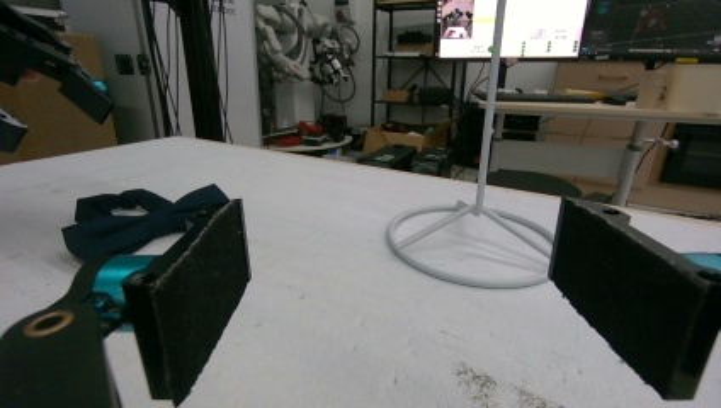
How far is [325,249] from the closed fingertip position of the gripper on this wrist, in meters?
0.177

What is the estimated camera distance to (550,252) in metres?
0.274

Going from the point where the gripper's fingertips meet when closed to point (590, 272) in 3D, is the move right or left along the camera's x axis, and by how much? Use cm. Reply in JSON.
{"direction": "right", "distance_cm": 4.3}

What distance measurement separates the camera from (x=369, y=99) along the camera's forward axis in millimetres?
3565

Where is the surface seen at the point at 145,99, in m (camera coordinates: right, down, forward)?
(-1.203, -0.578, 2.048)

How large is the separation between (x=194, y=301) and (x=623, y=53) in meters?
1.915

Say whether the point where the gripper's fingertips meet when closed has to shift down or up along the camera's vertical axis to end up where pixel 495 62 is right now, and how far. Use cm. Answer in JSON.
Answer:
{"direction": "up", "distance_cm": 11.7}

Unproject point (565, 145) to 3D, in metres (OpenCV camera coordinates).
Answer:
(0.963, -0.272, 1.733)

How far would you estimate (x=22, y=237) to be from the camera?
0.294m

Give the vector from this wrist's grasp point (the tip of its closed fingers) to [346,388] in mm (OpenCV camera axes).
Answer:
(-15, 75, 50)

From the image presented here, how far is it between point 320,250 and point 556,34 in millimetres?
1671

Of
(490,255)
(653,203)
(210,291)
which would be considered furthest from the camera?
(653,203)

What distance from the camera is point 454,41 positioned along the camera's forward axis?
162.6 cm

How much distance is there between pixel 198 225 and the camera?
0.076 m

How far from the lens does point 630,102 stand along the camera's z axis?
54.46 inches

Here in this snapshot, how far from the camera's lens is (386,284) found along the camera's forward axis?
0.783 feet

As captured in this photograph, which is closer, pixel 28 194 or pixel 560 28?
pixel 28 194

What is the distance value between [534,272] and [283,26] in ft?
10.039

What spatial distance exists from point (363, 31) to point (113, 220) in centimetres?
352.2

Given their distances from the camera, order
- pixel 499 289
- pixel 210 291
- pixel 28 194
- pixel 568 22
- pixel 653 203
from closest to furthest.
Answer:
pixel 210 291 < pixel 499 289 < pixel 28 194 < pixel 568 22 < pixel 653 203

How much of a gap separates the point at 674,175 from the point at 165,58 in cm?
267.9

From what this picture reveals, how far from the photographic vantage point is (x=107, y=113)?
30.2cm

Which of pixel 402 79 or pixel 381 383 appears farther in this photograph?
pixel 402 79

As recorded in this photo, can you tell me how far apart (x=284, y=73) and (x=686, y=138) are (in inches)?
102.39

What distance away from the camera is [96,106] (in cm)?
29.7

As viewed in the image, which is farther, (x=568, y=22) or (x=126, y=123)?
(x=126, y=123)

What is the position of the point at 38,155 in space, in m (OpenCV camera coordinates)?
(-1.400, -0.206, 1.590)
